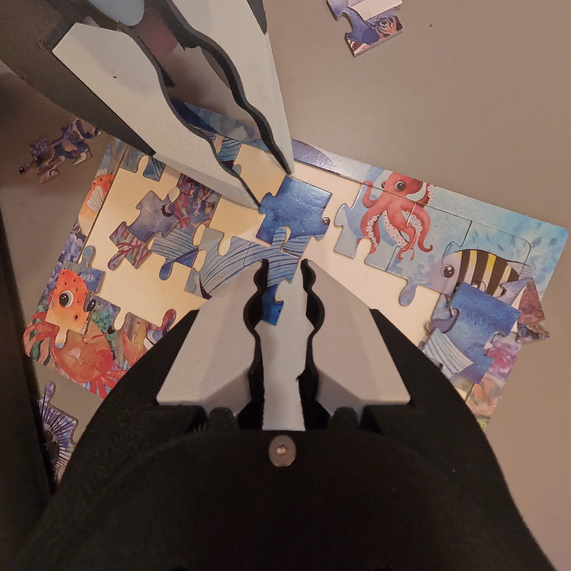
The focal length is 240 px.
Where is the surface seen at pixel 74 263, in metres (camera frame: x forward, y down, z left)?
(0.178, -0.017, 0.157)

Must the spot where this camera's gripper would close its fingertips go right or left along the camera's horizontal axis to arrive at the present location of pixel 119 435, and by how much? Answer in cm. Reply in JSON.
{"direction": "left", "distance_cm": 3.9}

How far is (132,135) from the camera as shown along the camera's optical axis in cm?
10.5

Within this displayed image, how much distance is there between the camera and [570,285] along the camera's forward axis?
13.4cm

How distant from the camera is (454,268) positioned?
14.4 centimetres

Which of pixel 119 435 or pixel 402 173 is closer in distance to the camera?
pixel 119 435

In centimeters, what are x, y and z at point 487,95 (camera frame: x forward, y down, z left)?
(14.7, -11.6, -12.4)

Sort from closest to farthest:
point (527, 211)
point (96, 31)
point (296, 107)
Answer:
point (96, 31) < point (527, 211) < point (296, 107)

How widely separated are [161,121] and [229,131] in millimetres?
74

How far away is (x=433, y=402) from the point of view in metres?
0.063

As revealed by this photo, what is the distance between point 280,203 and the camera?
0.528 ft

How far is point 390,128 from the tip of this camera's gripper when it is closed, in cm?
10.9

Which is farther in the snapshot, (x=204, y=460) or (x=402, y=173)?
(x=402, y=173)

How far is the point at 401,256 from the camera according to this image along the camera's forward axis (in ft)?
0.486

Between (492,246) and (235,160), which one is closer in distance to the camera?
(492,246)

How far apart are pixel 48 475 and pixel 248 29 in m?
0.296

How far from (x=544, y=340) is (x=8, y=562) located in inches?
13.66

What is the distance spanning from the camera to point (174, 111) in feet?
0.348

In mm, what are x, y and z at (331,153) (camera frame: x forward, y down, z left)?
(158, -87, -30)

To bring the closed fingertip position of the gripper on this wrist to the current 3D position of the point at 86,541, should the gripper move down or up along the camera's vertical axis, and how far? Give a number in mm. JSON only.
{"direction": "down", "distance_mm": 56}

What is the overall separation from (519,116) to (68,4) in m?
0.223

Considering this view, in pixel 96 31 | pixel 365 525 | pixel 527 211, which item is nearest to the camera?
pixel 365 525

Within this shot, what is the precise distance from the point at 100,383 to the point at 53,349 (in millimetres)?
46

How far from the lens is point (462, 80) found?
0.491ft

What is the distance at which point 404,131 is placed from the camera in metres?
0.153

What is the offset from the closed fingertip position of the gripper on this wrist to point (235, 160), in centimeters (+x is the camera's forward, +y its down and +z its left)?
(1.4, -7.2, 3.5)
